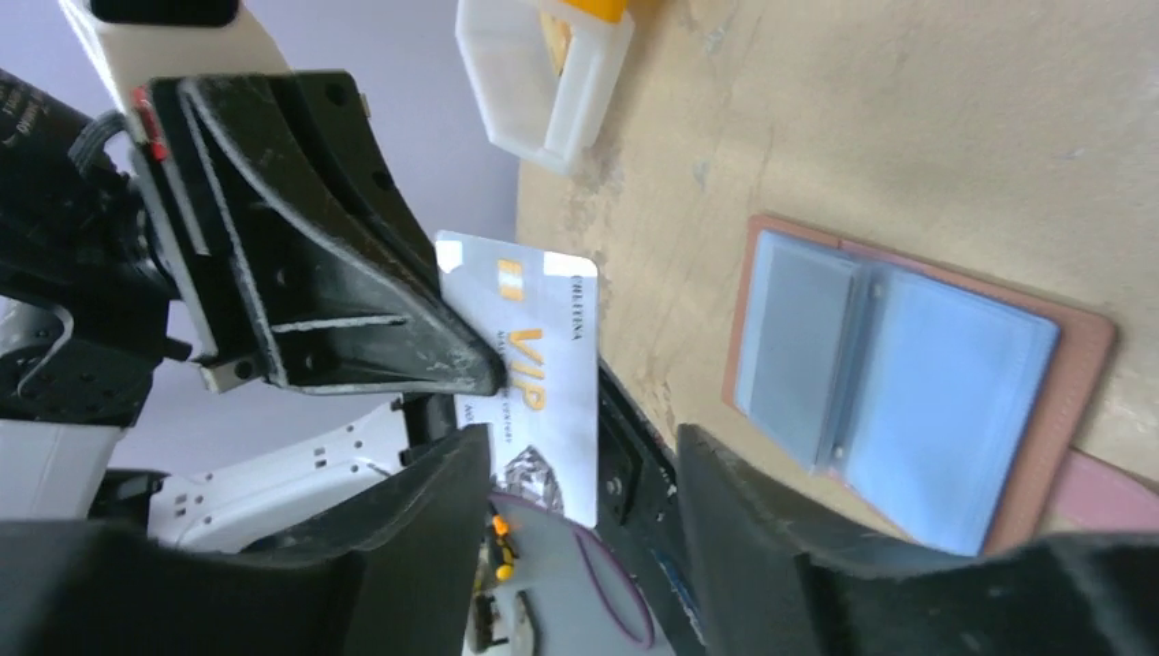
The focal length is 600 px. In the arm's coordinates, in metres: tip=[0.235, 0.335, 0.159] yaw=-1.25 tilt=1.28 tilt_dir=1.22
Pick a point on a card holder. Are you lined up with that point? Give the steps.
Card holder: pixel (891, 365)
Spot straight below the gripper: (966, 389)
Gap right in the image ≈ -0.031 m
Gap up in the image ≈ 0.002 m
Image right, in the arm's axes = (cos(yaw), sin(yaw)) = (cos(-1.25), sin(-1.25)) = (0.315, -0.949)
Image up, in the arm's axes = (-sin(yaw), cos(yaw)) = (0.949, 0.315)
Move = gap right × image right + gap up × image up = -0.031 × (0.315, -0.949) + 0.002 × (0.949, 0.315) = (-0.008, 0.030) m
Goal = tip + move = (0.235, 0.335) + (-0.008, 0.030) = (0.227, 0.365) m
Distance to move = √((-0.008)² + 0.030²) = 0.031 m
Lined up (within 0.02 m)? 0.031 ≥ 0.02, so no
